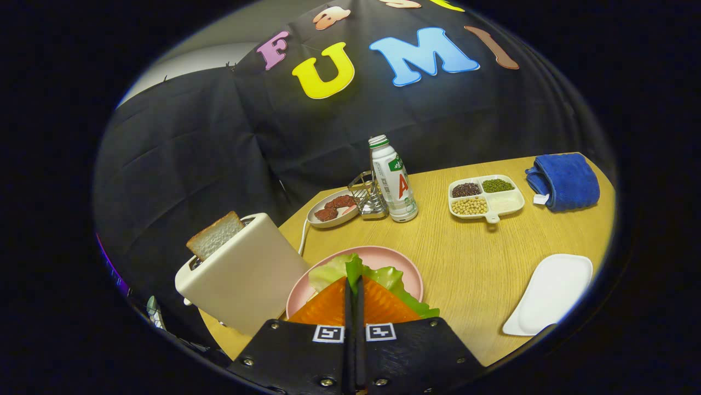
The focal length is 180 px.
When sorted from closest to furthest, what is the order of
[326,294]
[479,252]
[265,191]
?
[326,294] → [479,252] → [265,191]

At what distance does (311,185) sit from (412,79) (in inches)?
30.12

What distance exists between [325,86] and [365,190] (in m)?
0.62

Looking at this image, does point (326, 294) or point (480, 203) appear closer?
point (326, 294)

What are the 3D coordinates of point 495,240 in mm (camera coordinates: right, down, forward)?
(215, 63, 210)

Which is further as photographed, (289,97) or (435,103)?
(289,97)

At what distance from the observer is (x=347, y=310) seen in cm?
8.6

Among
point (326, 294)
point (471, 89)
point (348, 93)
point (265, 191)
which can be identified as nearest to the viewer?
point (326, 294)

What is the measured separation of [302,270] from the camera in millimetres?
291

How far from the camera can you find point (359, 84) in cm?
56.5

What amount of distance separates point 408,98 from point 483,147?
0.34 metres

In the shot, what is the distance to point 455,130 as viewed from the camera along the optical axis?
0.51 meters

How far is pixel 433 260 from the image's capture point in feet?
0.79

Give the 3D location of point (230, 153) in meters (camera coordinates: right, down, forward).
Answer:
(-0.749, -0.350, 0.837)

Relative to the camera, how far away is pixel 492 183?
319 mm

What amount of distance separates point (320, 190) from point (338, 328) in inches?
35.82

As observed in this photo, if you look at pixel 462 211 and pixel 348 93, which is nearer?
pixel 462 211

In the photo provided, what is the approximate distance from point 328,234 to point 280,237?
0.19 metres

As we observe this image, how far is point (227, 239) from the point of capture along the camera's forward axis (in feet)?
0.71

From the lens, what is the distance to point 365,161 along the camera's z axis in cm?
73.8

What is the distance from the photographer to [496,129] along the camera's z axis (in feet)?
1.41

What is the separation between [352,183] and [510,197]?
1.200 feet

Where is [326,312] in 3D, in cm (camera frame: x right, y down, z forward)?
(-1.7, 7.0, 8.4)
